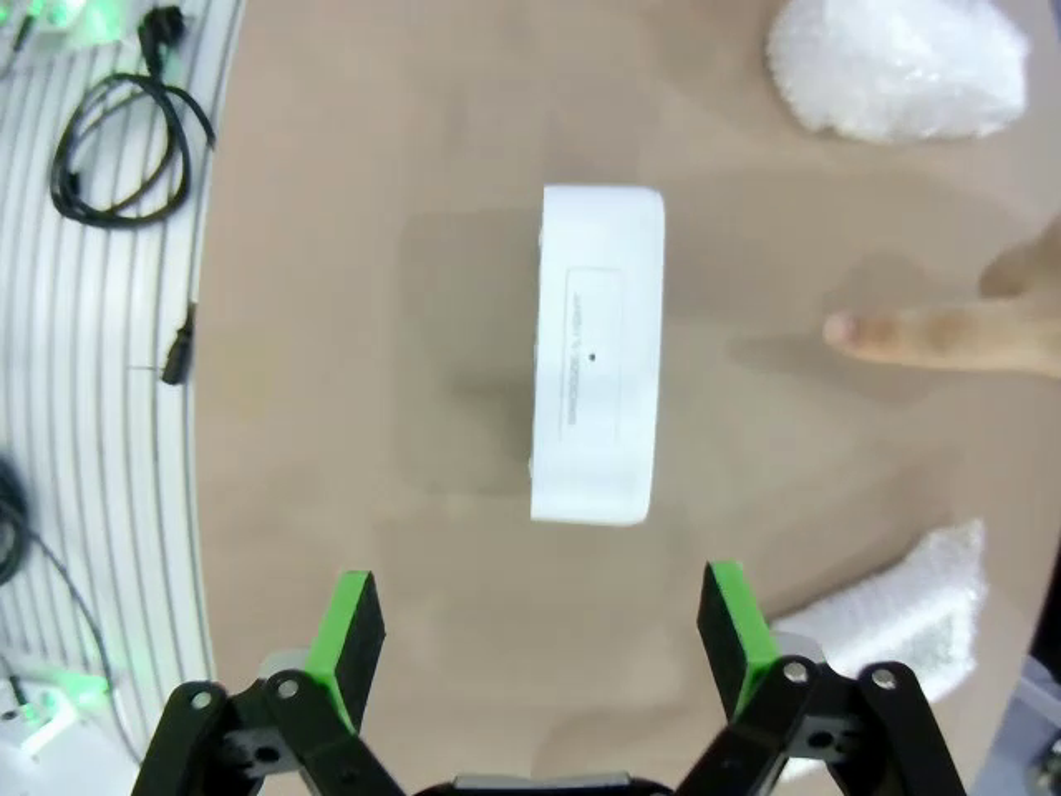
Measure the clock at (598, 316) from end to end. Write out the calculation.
True size ≈ 13.2 cm
Edges: (591, 522), (604, 186)
Apparent size = √((604 − 591)² + (522 − 186)²) = 336 px
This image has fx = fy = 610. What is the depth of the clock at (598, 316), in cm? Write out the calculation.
Depth = focal length × true size ÷ apparent size = 610 × 13.2 ÷ 336 = 24.0 cm
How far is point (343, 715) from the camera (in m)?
0.096
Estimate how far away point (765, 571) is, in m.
0.312
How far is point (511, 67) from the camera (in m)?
0.275
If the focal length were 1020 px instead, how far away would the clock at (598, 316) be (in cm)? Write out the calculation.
Depth = focal length × true size ÷ apparent size = 1020 × 13.2 ÷ 336 = 40.1 cm
